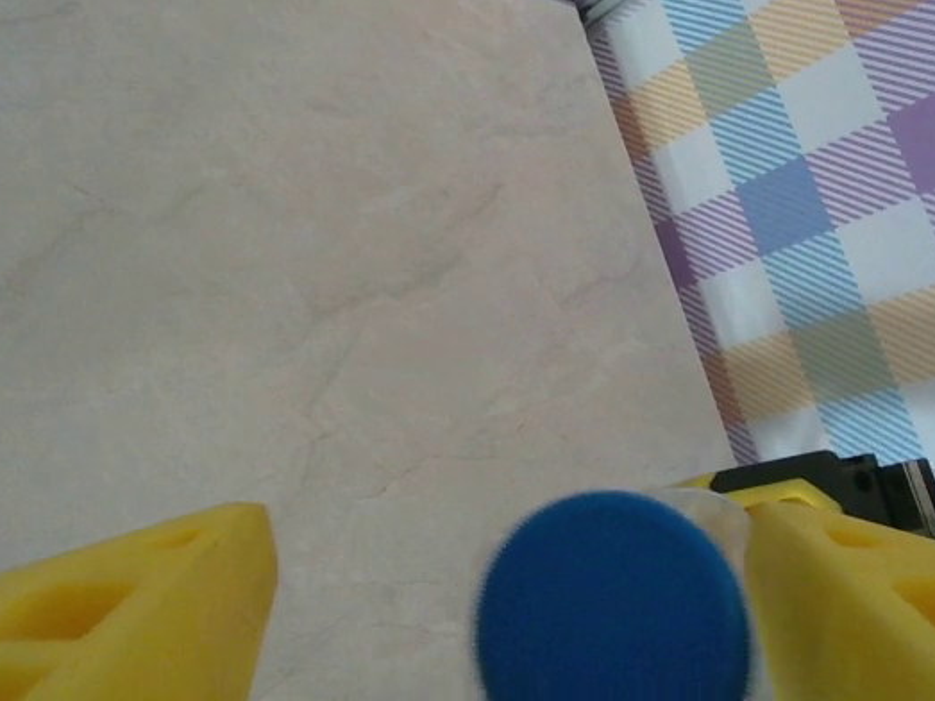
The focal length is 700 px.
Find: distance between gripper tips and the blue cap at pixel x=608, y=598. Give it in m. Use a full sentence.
The distance from the fingertips to the blue cap at pixel x=608, y=598 is 0.023 meters.
